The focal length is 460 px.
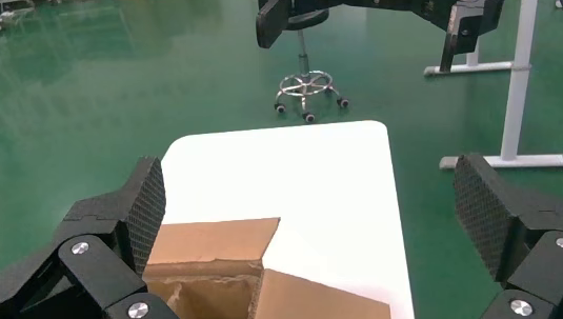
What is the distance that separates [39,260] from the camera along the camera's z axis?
10.6 cm

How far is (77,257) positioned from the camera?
0.104 m

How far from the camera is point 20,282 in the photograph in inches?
3.89

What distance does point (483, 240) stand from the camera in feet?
0.450

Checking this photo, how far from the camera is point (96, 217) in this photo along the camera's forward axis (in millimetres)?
122
